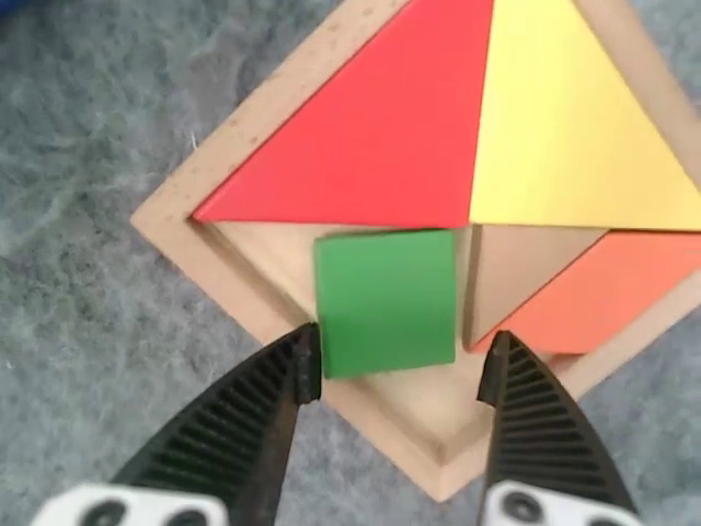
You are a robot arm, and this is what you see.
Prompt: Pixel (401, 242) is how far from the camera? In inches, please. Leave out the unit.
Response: 5.2

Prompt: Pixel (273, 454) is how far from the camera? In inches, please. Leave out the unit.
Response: 3.7

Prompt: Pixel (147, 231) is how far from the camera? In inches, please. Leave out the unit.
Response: 5.1

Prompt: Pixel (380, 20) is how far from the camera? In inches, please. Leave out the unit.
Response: 4.6

